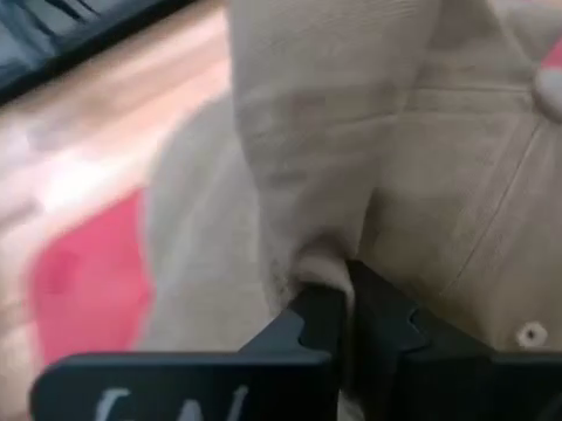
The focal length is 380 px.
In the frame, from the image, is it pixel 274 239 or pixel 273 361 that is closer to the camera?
pixel 273 361

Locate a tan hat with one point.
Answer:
(319,139)

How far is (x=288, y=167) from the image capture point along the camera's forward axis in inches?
3.59

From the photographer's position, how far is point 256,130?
0.302 feet

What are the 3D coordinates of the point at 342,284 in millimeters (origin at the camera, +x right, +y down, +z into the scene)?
(14, 17, 85)

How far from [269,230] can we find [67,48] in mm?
294

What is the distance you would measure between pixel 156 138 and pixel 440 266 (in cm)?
22.0

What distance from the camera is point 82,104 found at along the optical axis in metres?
0.301

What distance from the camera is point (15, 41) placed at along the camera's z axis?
296mm

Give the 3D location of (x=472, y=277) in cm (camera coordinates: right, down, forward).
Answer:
(5.9, 2.1, 11.2)

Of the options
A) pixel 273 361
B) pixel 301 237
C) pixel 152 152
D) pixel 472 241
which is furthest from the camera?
pixel 152 152

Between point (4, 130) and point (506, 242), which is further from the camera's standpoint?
point (4, 130)

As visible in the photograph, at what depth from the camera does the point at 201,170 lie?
0.534 feet

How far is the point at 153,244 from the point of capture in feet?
0.547

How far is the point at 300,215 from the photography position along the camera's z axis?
9.0 cm

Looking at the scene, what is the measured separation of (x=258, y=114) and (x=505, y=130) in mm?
85

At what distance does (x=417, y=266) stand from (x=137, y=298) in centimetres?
16.4

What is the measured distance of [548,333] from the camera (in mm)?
114
